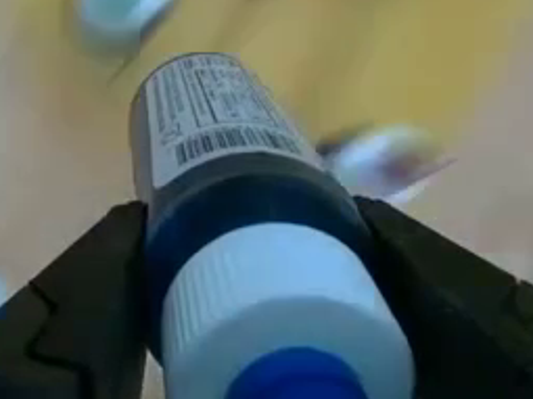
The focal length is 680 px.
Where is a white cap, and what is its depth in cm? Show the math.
Location: (272, 291)
Opposite edges: (165, 358), (396, 323)
Size in pixels = sqrt((396 - 165)**2 + (358 - 323)**2) = 234 px
True size ~ 2.5 cm
Depth = focal length * true size / size in pixels = 680 * 2.5 / 234 = 7.3 cm
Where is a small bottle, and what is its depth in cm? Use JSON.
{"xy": [279, 341], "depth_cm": 7.1}
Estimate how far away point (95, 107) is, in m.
0.315
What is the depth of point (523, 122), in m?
0.385
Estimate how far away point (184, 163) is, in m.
0.097
